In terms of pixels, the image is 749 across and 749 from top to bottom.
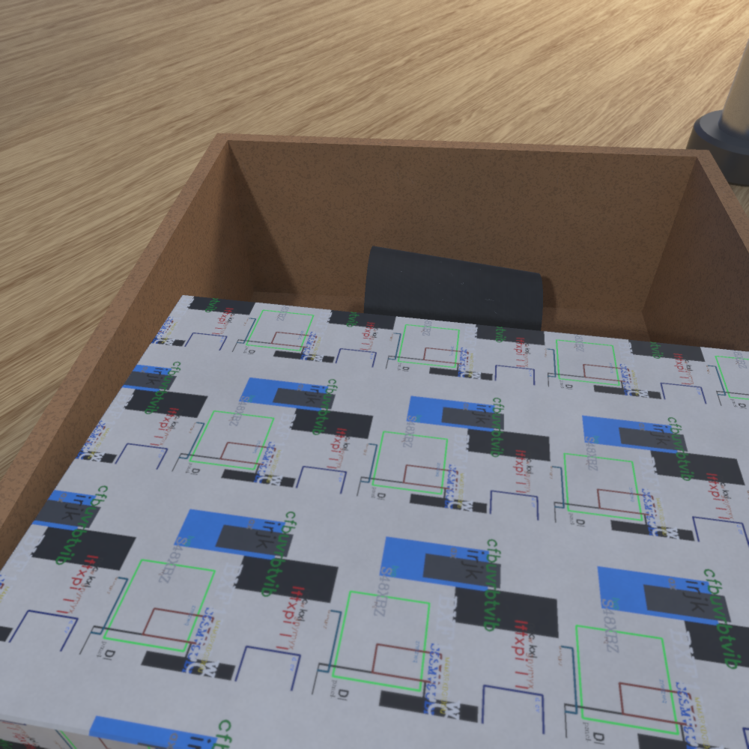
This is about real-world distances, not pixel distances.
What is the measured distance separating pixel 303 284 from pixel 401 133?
11.35 inches

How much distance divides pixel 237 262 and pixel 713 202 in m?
0.291

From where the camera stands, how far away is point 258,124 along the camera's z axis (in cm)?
70.4

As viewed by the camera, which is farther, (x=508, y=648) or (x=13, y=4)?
(x=13, y=4)

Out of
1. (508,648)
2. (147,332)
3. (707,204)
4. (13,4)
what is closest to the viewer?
(508,648)

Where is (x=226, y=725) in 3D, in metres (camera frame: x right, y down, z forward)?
(-0.032, 0.076, 0.142)

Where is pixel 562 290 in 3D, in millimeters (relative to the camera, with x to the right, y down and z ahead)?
(132, -59, 460)

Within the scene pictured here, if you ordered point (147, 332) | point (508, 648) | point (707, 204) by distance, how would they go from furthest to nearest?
1. point (707, 204)
2. point (147, 332)
3. point (508, 648)

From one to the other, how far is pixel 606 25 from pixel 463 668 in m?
1.008

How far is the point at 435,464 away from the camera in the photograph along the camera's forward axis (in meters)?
0.197

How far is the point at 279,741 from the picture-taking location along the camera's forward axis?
140 millimetres

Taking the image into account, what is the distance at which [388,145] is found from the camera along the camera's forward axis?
39.8 centimetres

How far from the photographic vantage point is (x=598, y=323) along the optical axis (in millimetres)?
457

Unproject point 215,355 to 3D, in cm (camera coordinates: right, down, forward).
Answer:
(-5.7, -0.7, 23.4)

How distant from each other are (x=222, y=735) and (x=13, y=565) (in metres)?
0.074

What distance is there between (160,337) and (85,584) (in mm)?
101

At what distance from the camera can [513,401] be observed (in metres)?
0.217

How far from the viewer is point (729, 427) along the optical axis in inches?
8.22

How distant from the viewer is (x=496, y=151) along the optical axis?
0.394m

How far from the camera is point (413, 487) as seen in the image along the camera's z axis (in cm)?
19.0

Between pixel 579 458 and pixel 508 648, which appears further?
pixel 579 458

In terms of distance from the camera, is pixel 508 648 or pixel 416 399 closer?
pixel 508 648

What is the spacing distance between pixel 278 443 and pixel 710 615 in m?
0.126
